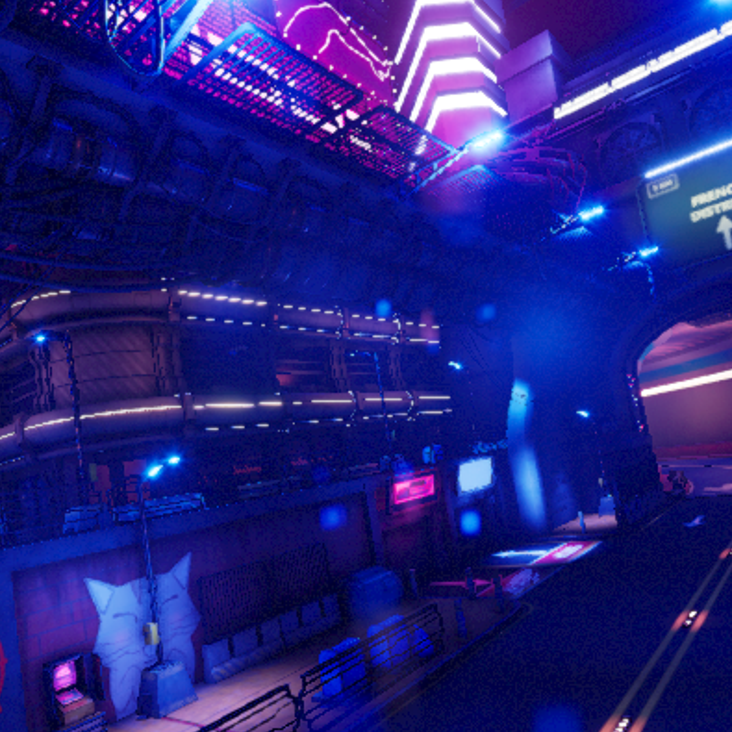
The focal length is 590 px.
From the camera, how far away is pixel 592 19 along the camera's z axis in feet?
146

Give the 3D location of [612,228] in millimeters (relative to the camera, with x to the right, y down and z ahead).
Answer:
(14639, -7981, 34163)

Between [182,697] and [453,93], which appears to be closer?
[182,697]

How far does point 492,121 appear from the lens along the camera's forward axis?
40.3m

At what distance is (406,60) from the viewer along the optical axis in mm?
42346

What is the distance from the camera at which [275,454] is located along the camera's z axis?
27694 millimetres

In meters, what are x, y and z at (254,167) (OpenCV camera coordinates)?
(-2.41, -4.41, 13.96)

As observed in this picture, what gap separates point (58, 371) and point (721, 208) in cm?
3203

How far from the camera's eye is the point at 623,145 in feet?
119

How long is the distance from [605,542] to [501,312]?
1173cm

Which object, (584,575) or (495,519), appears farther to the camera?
(495,519)

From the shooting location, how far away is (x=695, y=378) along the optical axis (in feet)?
203

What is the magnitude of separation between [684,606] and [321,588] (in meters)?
11.6

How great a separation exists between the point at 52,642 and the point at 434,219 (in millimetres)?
14835

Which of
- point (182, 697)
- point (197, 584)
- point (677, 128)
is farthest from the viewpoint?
point (677, 128)

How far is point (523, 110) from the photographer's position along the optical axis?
4019 cm

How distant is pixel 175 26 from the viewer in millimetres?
10199

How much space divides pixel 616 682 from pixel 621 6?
47224mm

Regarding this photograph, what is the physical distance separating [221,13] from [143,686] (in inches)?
1114

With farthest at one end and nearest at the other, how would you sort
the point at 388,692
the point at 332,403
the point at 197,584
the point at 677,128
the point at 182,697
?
the point at 677,128 > the point at 332,403 > the point at 197,584 > the point at 182,697 > the point at 388,692

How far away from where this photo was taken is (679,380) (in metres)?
63.6

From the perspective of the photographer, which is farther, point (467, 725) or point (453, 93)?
point (453, 93)

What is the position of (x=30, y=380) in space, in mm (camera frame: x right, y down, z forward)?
(-13618, 728, 25868)
